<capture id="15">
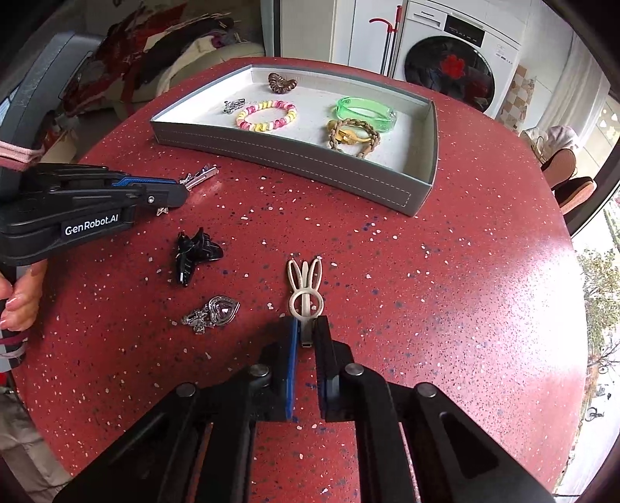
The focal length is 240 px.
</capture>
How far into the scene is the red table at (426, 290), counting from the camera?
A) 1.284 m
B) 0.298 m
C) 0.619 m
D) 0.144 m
D
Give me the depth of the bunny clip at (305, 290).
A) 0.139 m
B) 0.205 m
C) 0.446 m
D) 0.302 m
A
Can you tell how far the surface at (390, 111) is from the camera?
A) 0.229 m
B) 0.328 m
A
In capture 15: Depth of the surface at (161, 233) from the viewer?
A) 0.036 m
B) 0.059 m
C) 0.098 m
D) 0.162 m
D
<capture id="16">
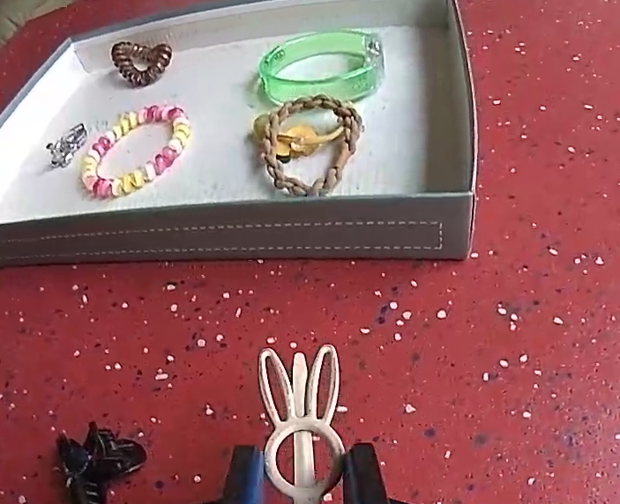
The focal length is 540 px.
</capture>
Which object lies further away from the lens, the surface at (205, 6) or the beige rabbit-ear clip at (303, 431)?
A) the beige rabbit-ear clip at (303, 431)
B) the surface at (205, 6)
B
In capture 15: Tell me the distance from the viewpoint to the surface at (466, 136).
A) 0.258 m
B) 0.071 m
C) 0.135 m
A
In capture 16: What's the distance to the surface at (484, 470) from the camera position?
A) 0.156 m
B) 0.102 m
A
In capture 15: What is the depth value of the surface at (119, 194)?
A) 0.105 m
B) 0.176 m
A
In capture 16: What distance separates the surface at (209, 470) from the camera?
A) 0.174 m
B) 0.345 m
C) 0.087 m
A
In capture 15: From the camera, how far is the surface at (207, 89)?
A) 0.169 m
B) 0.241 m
B
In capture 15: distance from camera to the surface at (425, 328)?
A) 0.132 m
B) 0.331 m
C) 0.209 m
A
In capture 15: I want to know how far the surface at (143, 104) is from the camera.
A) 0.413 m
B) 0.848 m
B
